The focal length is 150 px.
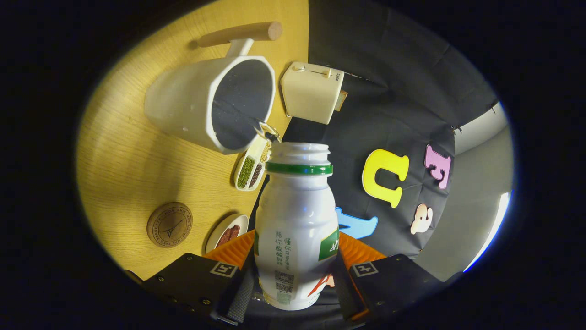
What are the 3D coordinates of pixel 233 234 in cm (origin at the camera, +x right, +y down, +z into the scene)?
(-11.9, 14.1, 25.0)

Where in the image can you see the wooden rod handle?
[244,34]

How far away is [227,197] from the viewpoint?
0.24 metres

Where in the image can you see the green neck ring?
[299,169]

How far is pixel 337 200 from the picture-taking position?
0.64 m

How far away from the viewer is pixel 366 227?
0.62 metres

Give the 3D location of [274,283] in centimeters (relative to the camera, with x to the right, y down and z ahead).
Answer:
(-1.6, 9.9, 8.3)

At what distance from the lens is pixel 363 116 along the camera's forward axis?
2.171ft

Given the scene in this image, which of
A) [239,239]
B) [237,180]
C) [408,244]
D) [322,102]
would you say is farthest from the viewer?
[408,244]

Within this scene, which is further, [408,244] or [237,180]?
[408,244]

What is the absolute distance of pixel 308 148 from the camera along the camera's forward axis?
0.08 m

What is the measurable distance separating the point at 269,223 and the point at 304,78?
34.5 centimetres

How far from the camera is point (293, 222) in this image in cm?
7.5

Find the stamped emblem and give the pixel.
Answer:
(170, 225)

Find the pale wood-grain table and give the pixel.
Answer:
(138,160)

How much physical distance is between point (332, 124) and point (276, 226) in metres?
0.68

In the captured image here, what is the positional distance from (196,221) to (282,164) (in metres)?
0.17

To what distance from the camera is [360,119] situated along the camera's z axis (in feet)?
2.17

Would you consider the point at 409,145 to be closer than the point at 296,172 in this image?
No

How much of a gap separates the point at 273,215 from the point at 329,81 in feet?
1.11

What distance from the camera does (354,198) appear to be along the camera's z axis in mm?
637
